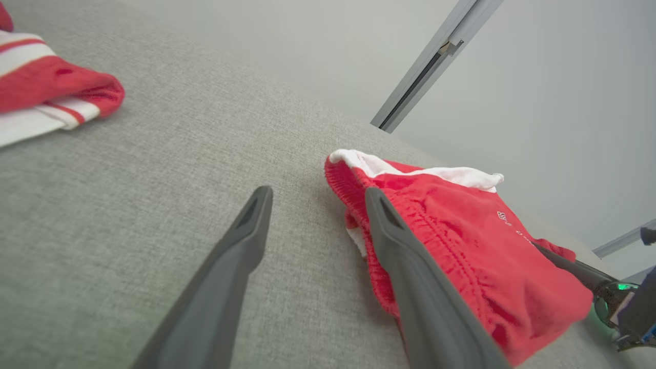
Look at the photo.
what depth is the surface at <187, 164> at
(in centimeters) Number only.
14.1
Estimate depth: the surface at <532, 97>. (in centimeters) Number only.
59.3
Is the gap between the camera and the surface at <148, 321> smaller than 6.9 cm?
no
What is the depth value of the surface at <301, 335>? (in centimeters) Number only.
10.9
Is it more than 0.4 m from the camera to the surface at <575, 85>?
yes
